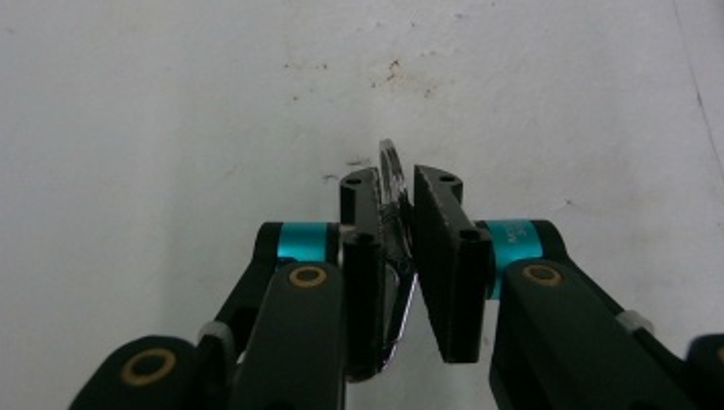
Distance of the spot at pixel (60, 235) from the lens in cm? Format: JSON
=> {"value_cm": 12.8}
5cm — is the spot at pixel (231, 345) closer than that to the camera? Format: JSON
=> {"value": false}
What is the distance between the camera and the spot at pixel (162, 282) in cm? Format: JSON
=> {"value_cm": 12.4}
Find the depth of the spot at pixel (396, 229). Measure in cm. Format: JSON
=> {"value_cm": 9.7}
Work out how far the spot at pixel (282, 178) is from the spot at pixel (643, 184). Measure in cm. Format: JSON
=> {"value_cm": 10.2}
